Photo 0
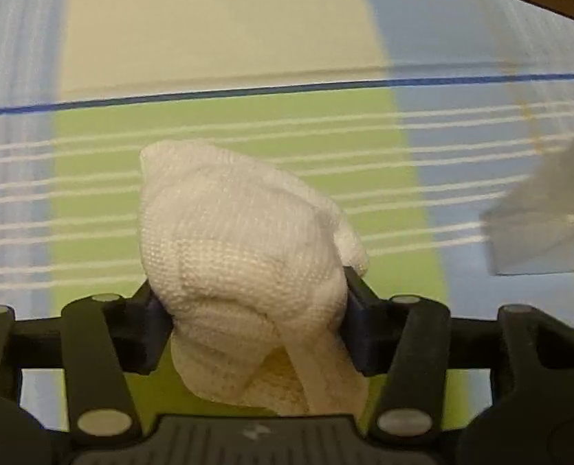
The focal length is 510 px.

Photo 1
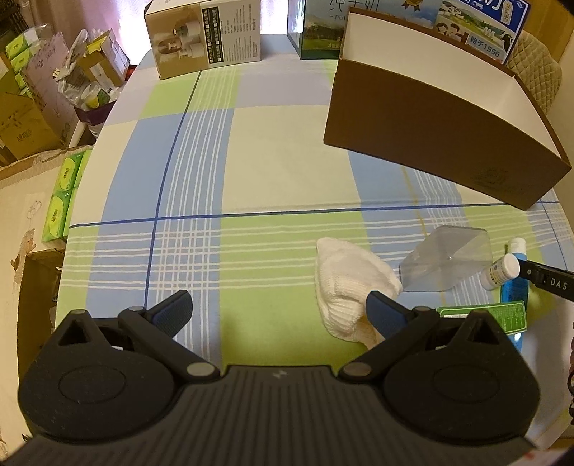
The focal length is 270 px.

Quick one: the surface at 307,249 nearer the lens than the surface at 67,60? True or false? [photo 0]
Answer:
True
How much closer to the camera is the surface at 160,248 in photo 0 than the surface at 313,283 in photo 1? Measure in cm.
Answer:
11.5 centimeters
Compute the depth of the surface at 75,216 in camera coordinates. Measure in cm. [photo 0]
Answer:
Roughly 18.5 centimeters
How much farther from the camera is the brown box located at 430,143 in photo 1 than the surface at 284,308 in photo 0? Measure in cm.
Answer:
13.8 centimeters
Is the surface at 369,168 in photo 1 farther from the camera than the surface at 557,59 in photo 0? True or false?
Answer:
True
